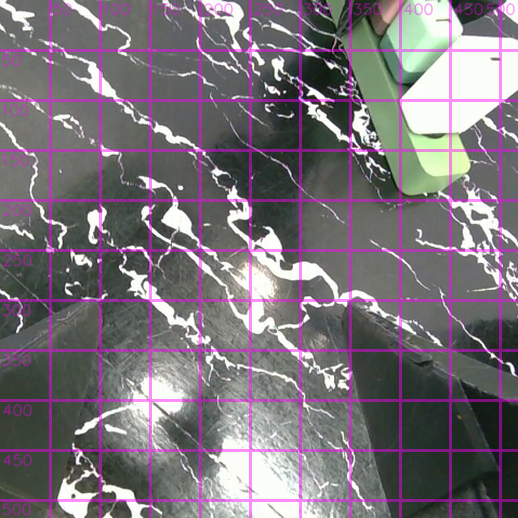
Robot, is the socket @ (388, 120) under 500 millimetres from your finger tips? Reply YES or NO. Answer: YES
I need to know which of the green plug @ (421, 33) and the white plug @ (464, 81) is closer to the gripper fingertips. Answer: the white plug
